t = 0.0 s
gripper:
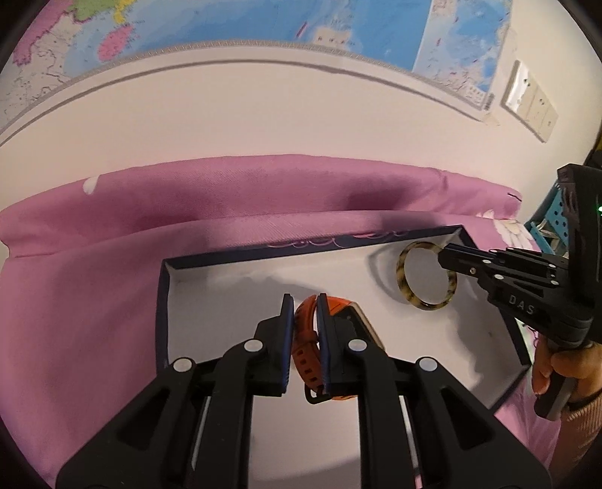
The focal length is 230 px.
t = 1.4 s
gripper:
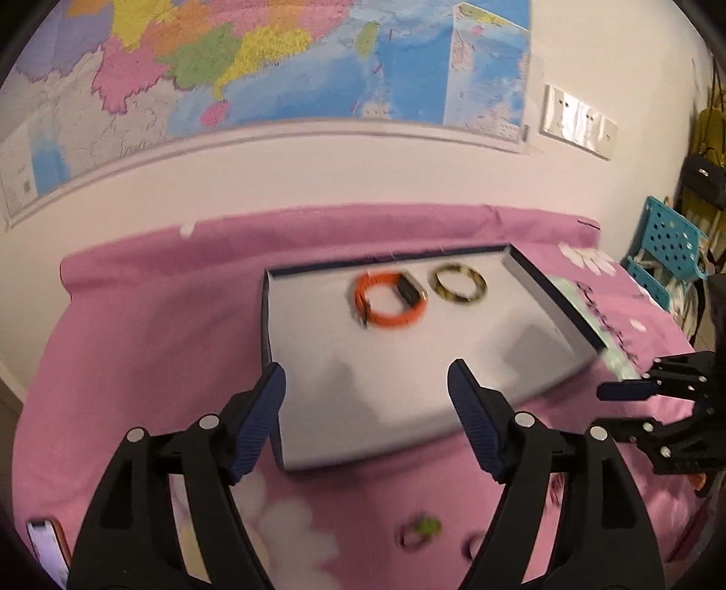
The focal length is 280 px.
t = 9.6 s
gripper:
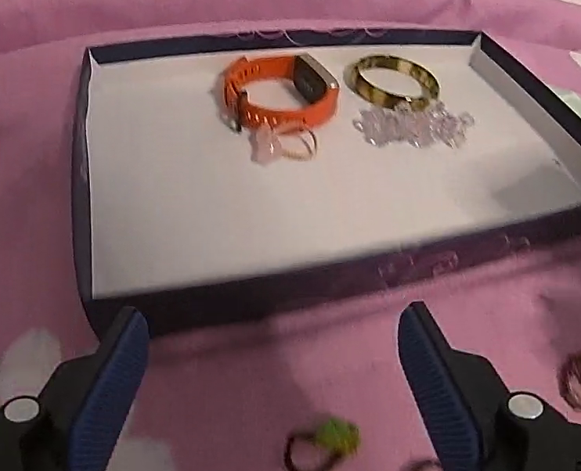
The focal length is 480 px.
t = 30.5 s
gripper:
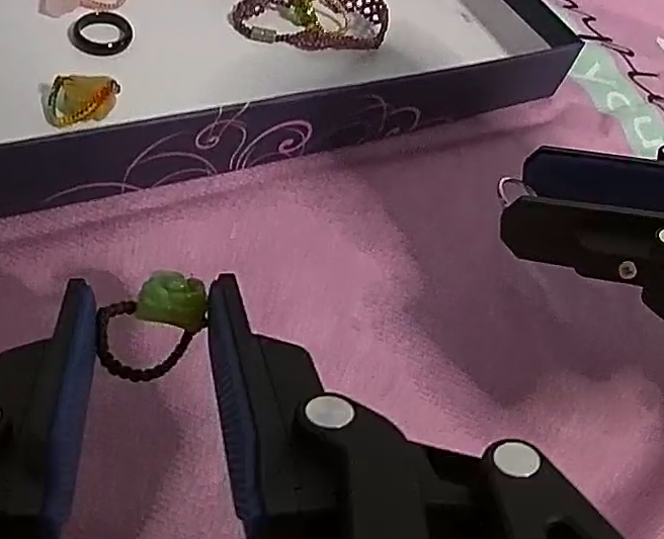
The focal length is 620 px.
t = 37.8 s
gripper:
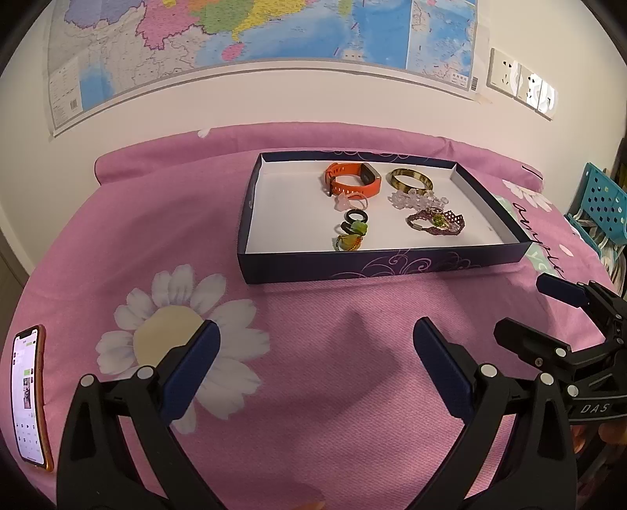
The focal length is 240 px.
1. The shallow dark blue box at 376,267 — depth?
17.8 centimeters
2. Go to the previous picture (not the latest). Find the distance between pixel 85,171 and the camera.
15.3 centimeters
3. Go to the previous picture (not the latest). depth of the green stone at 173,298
12.4 centimeters
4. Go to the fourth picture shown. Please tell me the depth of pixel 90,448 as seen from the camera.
13.4 centimeters
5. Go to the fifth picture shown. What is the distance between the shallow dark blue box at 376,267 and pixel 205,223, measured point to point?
17.0 centimeters
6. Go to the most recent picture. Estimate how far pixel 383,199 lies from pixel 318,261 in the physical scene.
14.4 centimeters
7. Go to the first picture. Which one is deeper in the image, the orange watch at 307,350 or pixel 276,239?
Pixel 276,239
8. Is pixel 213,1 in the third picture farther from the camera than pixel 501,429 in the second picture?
Yes
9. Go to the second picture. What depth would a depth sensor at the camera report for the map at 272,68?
21.6 centimeters
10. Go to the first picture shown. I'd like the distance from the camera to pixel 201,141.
18.9 centimeters
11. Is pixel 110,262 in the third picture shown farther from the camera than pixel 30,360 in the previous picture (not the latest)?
Yes
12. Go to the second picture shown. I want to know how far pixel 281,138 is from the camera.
27.4 centimeters
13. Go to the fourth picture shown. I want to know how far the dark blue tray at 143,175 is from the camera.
16.7 centimeters
